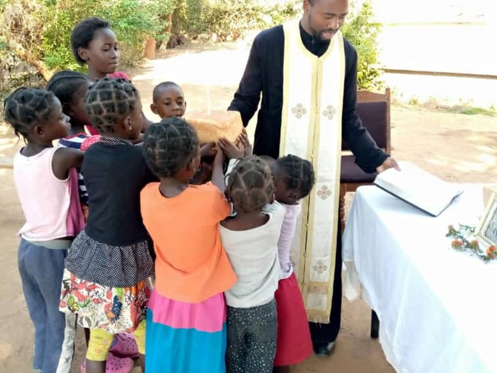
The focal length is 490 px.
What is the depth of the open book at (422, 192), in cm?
222.5
